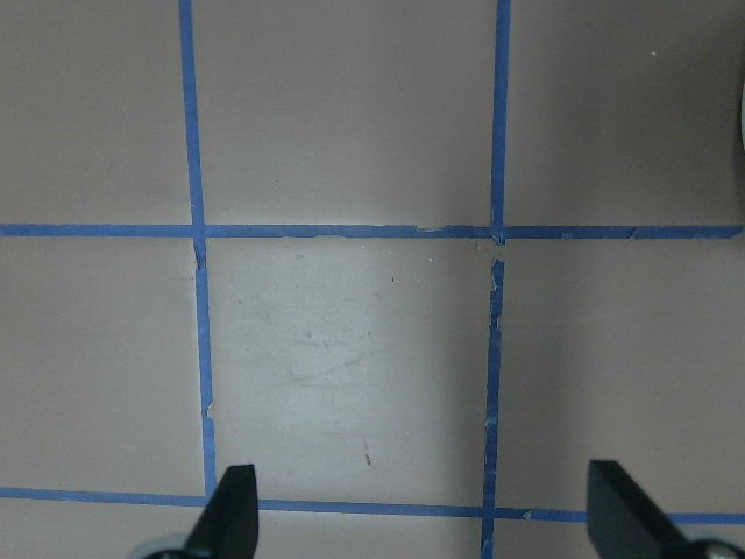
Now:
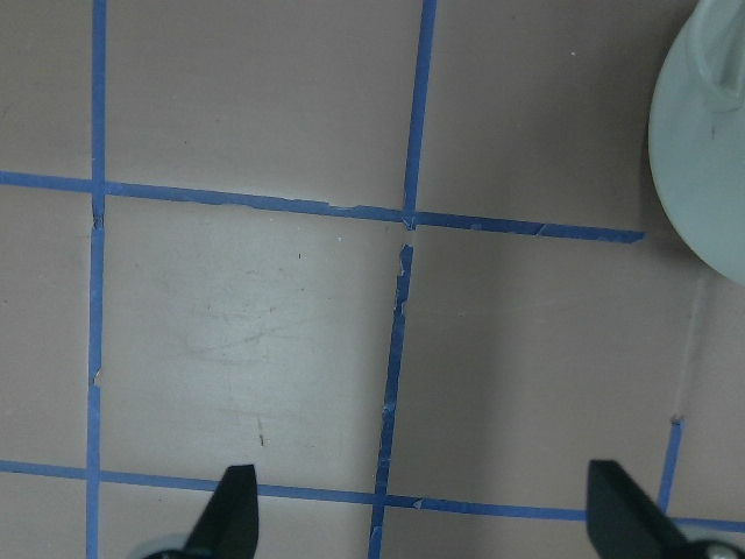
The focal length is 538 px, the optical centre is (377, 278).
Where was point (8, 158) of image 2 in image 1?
[116, 212]
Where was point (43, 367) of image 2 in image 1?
[159, 403]
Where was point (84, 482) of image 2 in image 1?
hidden
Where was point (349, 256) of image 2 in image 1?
[441, 276]
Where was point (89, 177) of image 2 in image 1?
[189, 223]
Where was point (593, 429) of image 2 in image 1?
[703, 430]
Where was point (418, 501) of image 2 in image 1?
[527, 512]
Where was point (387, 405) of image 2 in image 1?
[489, 419]
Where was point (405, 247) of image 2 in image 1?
[496, 262]
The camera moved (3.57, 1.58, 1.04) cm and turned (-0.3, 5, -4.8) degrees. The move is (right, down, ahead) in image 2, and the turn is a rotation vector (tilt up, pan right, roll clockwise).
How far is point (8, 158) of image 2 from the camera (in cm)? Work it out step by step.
Match in image 1: (116, 212)
Lens distortion: small
With the camera's turn undone = (116, 212) rotated by (0.3, -5, 4.8) degrees = (62, 181)
Disparity in x = 62 - 8 = 54 px
Pixels from centre = 62 - 377 = -315 px
Depth = (focal length * move right - pixels from centre * move ahead) / disparity = (538 * 3.57 - (-315) * 1.04) / 54 = (1920.66 - (-327.6)) / 54 = 2248.26 / 54 = 41.6 cm
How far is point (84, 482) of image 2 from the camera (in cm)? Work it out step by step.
Match in image 1: hidden, so can't triangulate
Depth by eye ~ 45.6 cm
